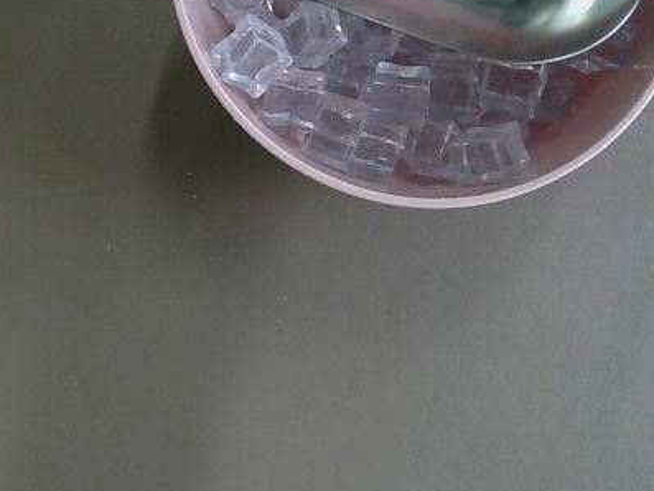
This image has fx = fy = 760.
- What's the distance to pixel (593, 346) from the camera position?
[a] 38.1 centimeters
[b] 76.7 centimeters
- [a] 38.1 centimeters
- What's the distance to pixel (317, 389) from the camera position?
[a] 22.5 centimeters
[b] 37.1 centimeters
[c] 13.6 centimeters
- [b] 37.1 centimeters
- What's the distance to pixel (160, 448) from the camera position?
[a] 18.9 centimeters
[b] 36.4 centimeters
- [b] 36.4 centimeters
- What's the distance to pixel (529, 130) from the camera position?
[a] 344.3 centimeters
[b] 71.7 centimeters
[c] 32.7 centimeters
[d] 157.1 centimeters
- [c] 32.7 centimeters
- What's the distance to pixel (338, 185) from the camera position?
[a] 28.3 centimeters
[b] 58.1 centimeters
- [a] 28.3 centimeters
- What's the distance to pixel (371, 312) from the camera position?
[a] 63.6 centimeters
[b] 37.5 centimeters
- [b] 37.5 centimeters
